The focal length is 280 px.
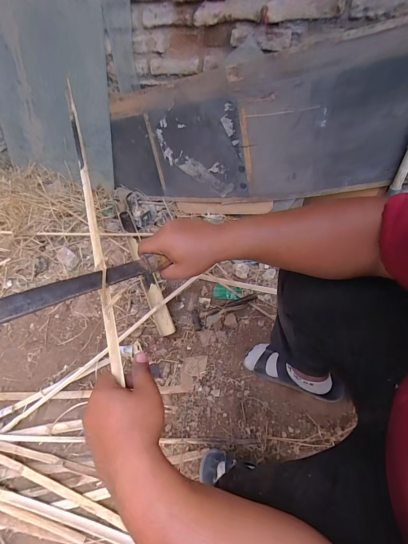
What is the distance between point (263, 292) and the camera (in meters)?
1.013

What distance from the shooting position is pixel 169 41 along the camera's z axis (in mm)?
1026

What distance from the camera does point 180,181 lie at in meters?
1.226

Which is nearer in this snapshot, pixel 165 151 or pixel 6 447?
pixel 6 447

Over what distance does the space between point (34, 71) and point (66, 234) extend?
0.813 m

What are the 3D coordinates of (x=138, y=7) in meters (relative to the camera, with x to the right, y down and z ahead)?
(-0.239, -0.968, 1.010)

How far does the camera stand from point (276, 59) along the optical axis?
2.832 ft

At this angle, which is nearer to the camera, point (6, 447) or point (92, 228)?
point (92, 228)

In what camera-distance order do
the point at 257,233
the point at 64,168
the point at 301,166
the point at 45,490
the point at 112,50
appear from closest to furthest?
the point at 257,233 < the point at 45,490 < the point at 301,166 < the point at 112,50 < the point at 64,168

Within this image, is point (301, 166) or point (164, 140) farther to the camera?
point (164, 140)

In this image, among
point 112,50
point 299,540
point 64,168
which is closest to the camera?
point 299,540

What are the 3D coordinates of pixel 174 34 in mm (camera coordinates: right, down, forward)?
(-107, -868, 1009)

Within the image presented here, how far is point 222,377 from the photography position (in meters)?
0.809

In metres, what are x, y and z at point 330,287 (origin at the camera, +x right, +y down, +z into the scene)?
(0.209, 0.026, 0.456)

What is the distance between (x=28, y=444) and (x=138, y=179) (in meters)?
1.171

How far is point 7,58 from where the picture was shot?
1.336 metres

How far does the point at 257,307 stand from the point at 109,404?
0.744 meters

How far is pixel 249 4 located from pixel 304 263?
46.07 inches

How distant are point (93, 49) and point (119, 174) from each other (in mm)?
503

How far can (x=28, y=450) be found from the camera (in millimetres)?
712

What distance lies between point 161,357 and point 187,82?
923mm

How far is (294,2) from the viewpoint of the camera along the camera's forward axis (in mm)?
1027

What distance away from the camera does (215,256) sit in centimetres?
39.6
